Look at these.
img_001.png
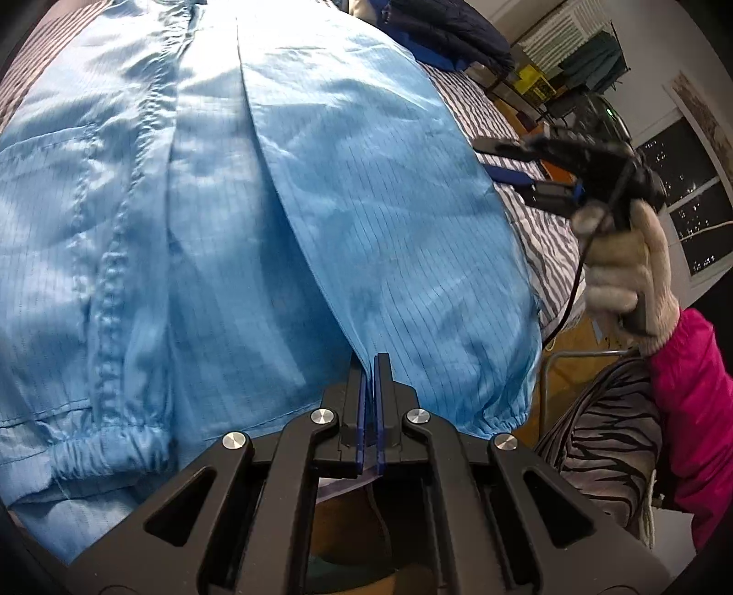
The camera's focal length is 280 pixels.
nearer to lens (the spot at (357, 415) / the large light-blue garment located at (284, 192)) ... the spot at (357, 415)
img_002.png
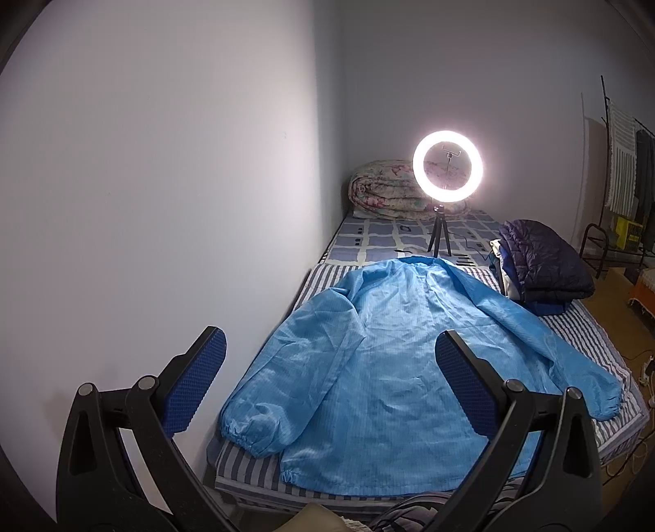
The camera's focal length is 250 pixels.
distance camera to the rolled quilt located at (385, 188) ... 57.2 inches
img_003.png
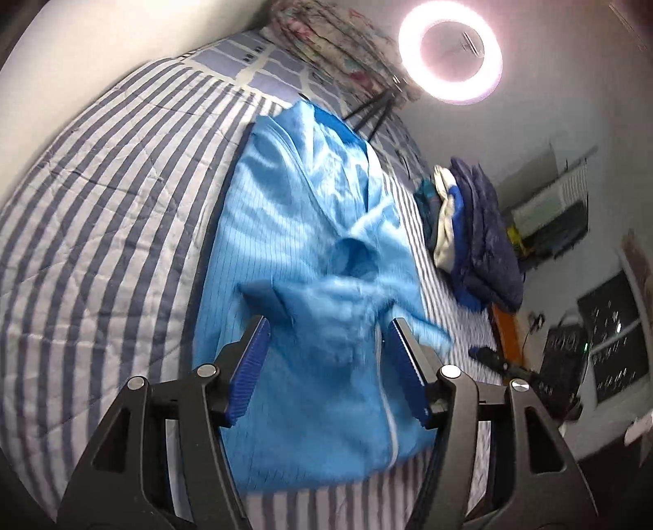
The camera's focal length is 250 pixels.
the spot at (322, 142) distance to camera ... 15.1 inches
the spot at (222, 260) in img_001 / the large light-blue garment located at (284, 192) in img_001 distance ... 2.0 inches
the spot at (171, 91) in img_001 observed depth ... 4.8 inches
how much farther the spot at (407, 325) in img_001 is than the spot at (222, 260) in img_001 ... 1.2 inches
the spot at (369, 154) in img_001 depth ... 7.2 inches
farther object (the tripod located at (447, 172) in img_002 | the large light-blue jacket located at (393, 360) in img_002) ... the tripod
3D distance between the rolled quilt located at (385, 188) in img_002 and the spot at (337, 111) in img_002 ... 21.3 inches
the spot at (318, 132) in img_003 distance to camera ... 15.3 inches
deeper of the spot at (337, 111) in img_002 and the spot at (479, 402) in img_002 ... the spot at (337, 111) in img_002
